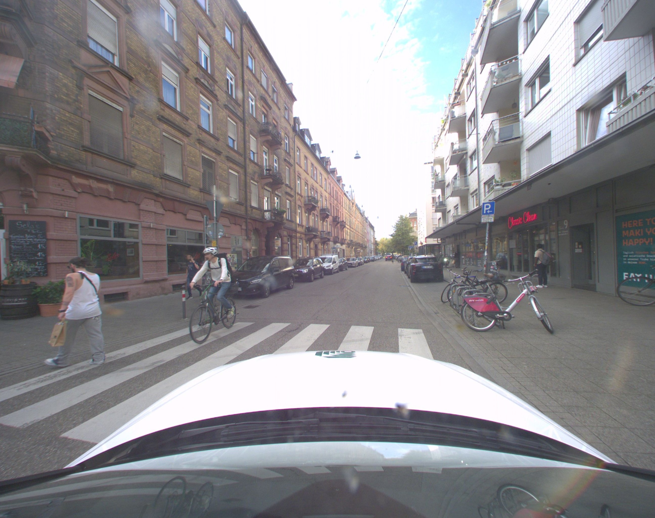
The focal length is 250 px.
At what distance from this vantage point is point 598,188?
7610mm

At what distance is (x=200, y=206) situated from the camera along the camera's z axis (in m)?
13.3

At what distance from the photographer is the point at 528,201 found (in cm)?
1030

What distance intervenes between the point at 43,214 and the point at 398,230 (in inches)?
2619

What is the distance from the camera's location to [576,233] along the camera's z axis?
29.0ft

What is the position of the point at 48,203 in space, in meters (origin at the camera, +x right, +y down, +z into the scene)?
(-8.57, -1.61, 7.40)

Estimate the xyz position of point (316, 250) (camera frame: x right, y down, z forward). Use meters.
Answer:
(-2.17, -1.02, 34.50)

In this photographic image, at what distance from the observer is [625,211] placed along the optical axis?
6680mm

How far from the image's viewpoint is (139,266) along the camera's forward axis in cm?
998

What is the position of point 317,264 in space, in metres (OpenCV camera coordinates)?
(-1.07, 0.52, 17.94)

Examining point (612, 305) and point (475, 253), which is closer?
point (612, 305)

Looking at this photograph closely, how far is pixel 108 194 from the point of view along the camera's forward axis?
8912 millimetres

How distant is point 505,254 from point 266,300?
13.9 meters

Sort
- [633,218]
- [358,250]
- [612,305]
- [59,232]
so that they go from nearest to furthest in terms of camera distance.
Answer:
1. [612,305]
2. [633,218]
3. [59,232]
4. [358,250]

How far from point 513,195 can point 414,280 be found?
6.44 meters

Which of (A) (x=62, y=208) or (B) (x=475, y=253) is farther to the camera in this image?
(B) (x=475, y=253)

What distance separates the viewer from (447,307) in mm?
7093

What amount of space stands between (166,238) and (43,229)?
414 cm

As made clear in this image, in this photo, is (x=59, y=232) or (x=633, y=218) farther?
(x=59, y=232)

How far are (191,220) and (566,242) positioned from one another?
1651cm

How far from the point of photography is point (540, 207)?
10406mm

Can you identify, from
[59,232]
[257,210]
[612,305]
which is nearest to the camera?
[612,305]

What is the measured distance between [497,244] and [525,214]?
4653mm
